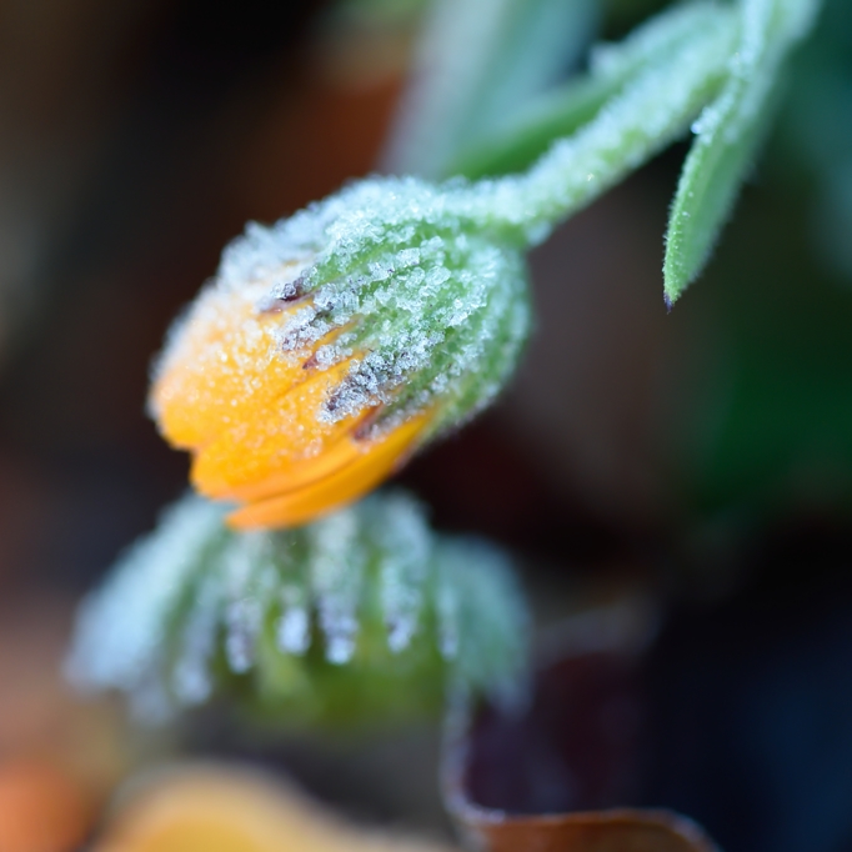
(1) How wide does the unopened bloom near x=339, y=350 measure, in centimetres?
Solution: 1.2
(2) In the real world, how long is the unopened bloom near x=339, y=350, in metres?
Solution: 0.017
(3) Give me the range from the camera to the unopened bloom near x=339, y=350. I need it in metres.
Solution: 0.082
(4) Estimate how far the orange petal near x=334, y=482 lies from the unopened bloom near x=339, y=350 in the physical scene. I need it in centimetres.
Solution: 0.6
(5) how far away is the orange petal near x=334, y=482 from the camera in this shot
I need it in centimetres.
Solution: 8.5
